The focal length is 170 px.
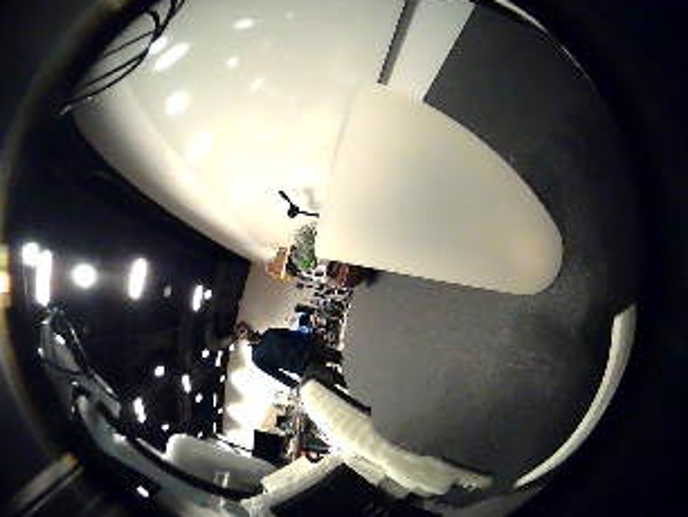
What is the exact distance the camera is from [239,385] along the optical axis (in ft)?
13.941

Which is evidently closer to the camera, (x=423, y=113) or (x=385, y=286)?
(x=423, y=113)

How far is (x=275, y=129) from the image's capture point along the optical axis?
64.5 cm

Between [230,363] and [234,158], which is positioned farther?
[230,363]

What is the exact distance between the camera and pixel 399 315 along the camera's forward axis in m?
0.339

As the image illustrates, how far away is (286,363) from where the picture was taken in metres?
1.486

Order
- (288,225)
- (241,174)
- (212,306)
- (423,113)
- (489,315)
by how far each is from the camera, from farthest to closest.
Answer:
(212,306) → (288,225) → (241,174) → (489,315) → (423,113)

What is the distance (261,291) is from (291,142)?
5.246m

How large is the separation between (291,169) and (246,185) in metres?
0.479

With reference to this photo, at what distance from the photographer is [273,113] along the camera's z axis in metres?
0.560

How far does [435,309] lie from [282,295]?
17.782 feet

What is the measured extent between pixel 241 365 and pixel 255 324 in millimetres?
1481

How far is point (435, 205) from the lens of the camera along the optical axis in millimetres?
50

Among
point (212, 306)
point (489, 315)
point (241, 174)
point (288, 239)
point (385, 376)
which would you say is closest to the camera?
point (489, 315)

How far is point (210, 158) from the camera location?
0.849 m

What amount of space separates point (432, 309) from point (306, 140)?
2.760ft

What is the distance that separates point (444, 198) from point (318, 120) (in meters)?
0.780

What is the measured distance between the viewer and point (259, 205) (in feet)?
4.700

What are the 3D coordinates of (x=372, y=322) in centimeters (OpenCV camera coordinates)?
(8.0, 18.1, 47.0)

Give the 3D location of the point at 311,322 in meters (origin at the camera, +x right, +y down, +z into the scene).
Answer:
(-0.861, 1.716, 4.424)

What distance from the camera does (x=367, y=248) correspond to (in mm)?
60

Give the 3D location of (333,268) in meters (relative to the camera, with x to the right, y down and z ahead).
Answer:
(-0.085, 0.087, 1.474)

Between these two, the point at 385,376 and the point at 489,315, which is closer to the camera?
the point at 489,315
